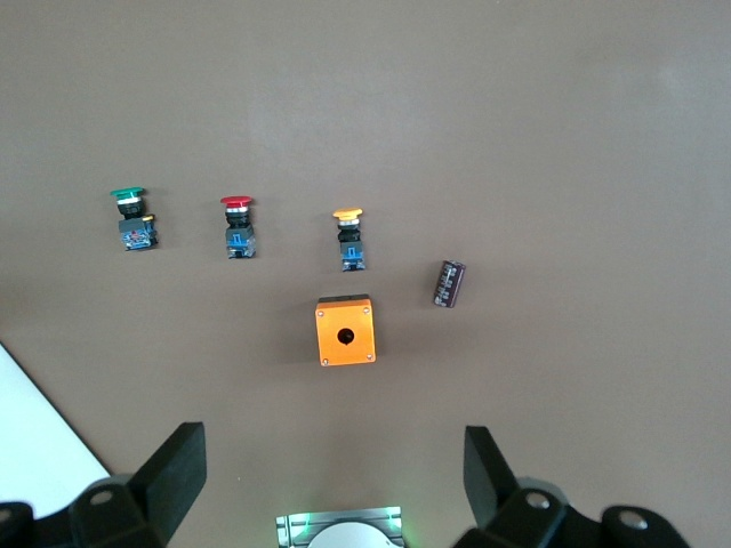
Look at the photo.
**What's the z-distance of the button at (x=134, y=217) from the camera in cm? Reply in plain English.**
The button at (x=134, y=217) is at a depth of 57.0 cm.

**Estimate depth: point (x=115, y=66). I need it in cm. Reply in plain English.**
Point (x=115, y=66) has a depth from the camera of 54.9 cm.

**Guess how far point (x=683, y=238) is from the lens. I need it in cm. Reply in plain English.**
The distance from the camera to point (x=683, y=238) comes out to 62.7 cm.

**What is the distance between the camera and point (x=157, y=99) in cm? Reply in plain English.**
Point (x=157, y=99) lies at roughly 56.0 cm from the camera.

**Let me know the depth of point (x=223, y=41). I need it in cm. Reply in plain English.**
As far as I can tell, point (x=223, y=41) is 54.9 cm from the camera.

